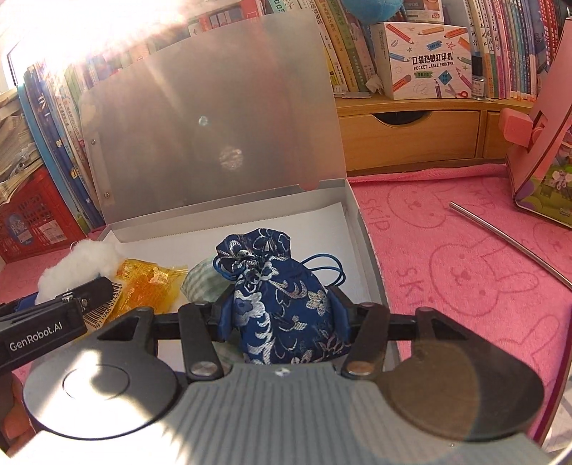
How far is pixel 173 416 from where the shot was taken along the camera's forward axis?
39mm

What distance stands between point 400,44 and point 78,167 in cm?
44.4

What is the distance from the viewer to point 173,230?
0.946 feet

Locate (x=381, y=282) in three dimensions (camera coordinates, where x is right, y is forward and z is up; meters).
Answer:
(0.061, 0.157, -0.033)

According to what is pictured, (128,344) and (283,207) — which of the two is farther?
(283,207)

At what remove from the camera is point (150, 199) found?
29.9 cm

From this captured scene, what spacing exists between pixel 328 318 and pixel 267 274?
0.115 ft

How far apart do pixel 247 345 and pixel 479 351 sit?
3.53 inches

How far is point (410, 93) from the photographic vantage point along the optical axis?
25.6 centimetres

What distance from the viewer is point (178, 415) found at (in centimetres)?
4.0

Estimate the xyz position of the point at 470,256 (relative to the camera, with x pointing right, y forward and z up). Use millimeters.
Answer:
(163, 190, -24)

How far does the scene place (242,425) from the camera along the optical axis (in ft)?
0.129

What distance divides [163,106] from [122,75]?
78mm

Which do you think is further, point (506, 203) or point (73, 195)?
point (73, 195)

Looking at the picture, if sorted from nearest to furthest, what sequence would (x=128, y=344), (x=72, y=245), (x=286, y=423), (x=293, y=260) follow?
(x=286, y=423), (x=128, y=344), (x=293, y=260), (x=72, y=245)

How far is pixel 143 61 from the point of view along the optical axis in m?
0.232

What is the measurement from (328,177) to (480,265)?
6.81 inches

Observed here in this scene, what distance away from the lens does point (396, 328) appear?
0.081m

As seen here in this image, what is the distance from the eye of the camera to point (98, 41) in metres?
0.213

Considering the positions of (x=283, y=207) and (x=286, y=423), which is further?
(x=283, y=207)

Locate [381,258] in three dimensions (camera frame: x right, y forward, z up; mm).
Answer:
(83, 214, -25)

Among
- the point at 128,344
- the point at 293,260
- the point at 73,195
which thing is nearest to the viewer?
the point at 128,344

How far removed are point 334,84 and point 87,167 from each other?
1.194 ft
